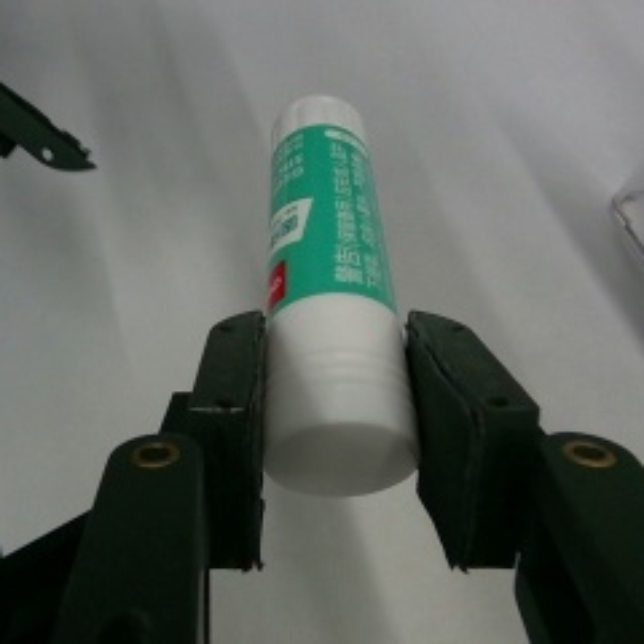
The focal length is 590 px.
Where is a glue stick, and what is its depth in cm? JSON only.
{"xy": [342, 441], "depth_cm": 7.7}
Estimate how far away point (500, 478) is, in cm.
6.9
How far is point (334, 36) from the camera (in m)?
0.245
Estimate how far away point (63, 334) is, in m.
0.190
